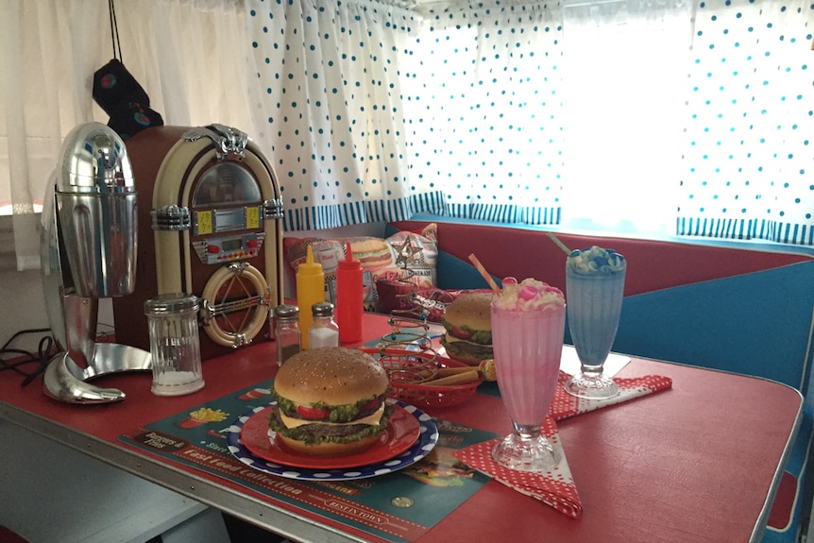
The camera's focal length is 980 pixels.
the blue plate seen at (337, 473) actual length ... 220 mm
the blue plate seen at (337, 473) camera depth ... 1039 mm
distance from camera to the red plate seen at (374, 454) ... 1068 mm
longest extent of the red plate seen at (374, 454) ... 192 mm
straight-line distance the footed sundae glass seen at (527, 369) to the blue plate seen at (337, 473) ... 230 mm
